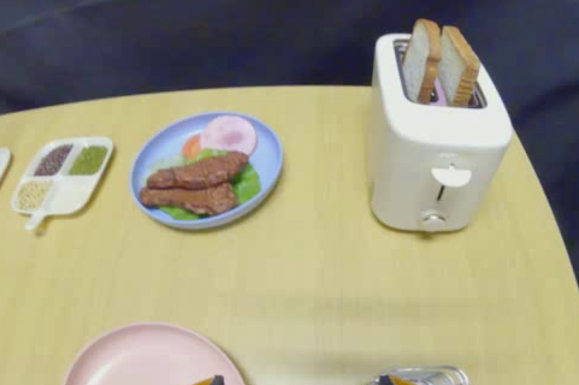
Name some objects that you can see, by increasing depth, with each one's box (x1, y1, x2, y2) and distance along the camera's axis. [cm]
- white toaster: [367, 34, 513, 232]; 34.2 cm
- bread slice: [439, 26, 481, 108]; 34.3 cm
- bread slice: [401, 18, 442, 105]; 35.6 cm
- brown meat piece: [140, 183, 238, 215]; 43.8 cm
- brown meat piece: [146, 152, 248, 190]; 46.1 cm
- white divided sauce dish: [11, 136, 114, 217]; 46.3 cm
- blue plate: [130, 112, 283, 230]; 51.2 cm

